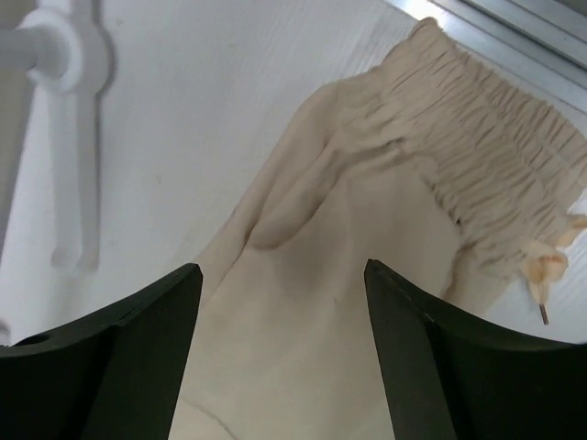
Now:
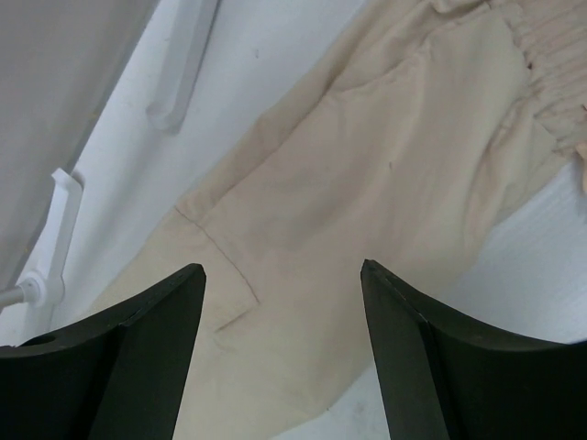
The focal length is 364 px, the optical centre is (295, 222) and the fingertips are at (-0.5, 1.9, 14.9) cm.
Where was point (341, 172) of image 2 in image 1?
[286, 312]
